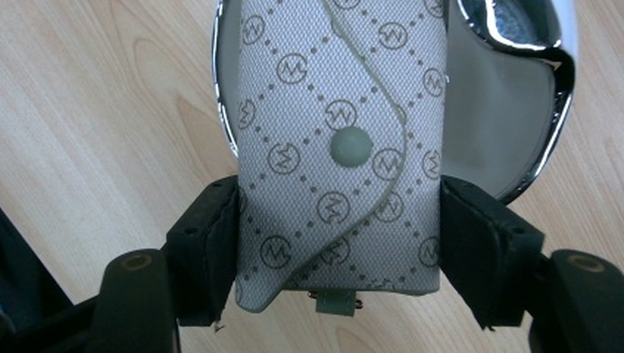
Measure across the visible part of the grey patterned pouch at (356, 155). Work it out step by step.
Actual size: about 5.4 cm
Edge pixels: (239, 155), (440, 155)
Size in the image = 440 - 239 = 201 px
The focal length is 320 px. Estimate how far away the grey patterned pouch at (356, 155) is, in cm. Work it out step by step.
Depth = focal length * actual size / size in the image = 320 * 5.4 / 201 = 8.6 cm
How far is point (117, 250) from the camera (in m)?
0.203
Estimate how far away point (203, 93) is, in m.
0.198
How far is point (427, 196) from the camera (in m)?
0.085
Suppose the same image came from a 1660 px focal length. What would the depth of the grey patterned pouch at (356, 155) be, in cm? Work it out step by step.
Depth = focal length * actual size / size in the image = 1660 * 5.4 / 201 = 44.6 cm
